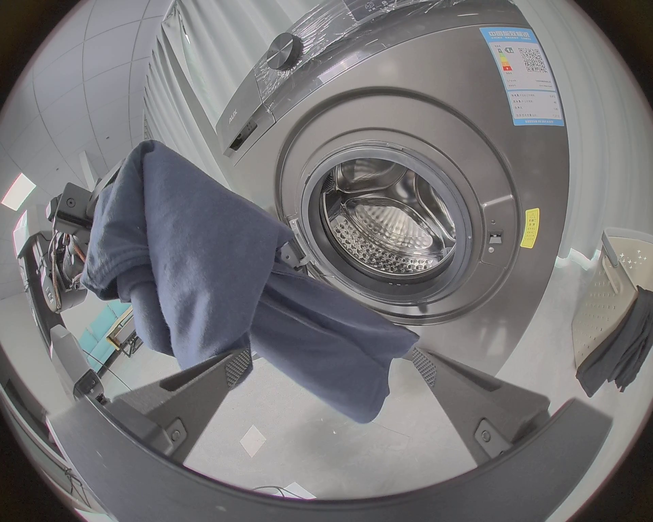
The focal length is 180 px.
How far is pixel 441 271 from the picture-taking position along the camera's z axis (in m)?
0.32

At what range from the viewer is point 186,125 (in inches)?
37.80

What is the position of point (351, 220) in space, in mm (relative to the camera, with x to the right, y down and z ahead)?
(93, -155, 666)

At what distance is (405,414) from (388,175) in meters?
0.71

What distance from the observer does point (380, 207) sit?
22.95 inches

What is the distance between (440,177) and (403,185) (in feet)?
1.07

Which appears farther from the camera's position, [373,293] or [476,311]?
[373,293]

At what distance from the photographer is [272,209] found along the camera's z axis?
1.363ft

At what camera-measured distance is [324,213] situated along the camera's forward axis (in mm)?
436

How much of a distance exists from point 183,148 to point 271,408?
205.8 centimetres

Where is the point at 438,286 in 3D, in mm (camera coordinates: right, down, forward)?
(201, 48, 286)

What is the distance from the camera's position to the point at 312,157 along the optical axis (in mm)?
278

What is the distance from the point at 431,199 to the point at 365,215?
247mm

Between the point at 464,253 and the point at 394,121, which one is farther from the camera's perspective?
the point at 464,253

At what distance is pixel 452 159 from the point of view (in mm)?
167

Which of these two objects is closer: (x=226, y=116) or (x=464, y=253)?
(x=464, y=253)

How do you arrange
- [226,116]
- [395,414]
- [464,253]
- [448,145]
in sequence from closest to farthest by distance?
1. [448,145]
2. [464,253]
3. [226,116]
4. [395,414]

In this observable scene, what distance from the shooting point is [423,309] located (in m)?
0.34

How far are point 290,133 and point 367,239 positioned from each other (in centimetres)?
39.3

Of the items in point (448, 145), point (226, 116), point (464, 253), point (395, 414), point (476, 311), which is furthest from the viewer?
point (395, 414)

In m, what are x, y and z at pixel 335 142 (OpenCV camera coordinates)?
(0.012, -0.180, 0.239)

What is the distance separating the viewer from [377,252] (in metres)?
0.54
